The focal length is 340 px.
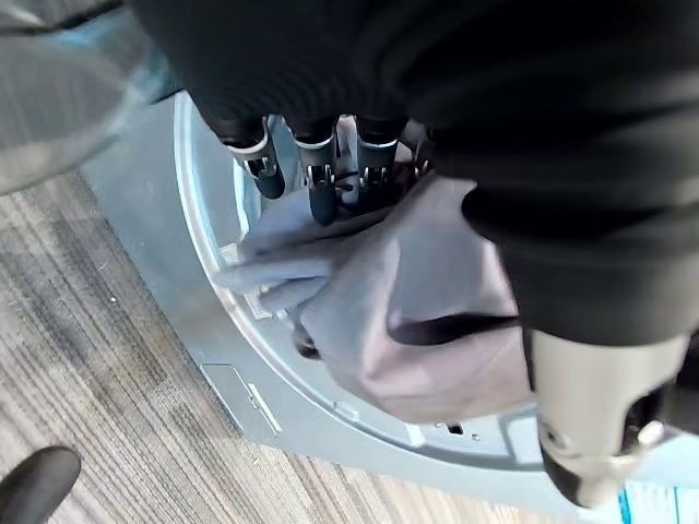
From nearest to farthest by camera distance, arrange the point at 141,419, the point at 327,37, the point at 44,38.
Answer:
the point at 327,37 < the point at 44,38 < the point at 141,419

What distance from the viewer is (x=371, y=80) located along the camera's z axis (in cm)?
6.3

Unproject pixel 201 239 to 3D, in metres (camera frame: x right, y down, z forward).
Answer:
(-0.155, -0.042, 0.340)

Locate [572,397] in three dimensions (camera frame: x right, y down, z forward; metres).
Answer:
(0.048, 0.026, 0.076)

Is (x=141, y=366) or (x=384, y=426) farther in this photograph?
(x=141, y=366)

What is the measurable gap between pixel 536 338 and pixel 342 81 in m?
0.066

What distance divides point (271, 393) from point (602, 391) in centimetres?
40.5

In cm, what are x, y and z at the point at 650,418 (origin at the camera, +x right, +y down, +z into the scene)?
(7.4, 3.5, 8.6)

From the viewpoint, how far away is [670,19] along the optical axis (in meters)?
0.037

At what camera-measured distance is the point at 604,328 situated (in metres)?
0.060

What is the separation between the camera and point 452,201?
120mm

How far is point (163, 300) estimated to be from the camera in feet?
1.442

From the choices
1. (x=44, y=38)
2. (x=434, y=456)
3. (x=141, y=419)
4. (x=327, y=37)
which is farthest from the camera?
(x=141, y=419)

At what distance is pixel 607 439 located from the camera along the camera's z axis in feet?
0.269

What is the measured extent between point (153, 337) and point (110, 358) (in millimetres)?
53

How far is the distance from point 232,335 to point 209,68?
0.361 meters

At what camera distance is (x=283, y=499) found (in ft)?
1.995

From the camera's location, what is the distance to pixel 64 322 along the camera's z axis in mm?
408

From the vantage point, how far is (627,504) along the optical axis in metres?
0.266

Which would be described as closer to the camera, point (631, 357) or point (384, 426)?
point (631, 357)

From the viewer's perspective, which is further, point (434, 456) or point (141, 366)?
point (141, 366)

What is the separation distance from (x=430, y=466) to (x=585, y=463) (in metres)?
0.295

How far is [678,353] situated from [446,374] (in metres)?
0.072
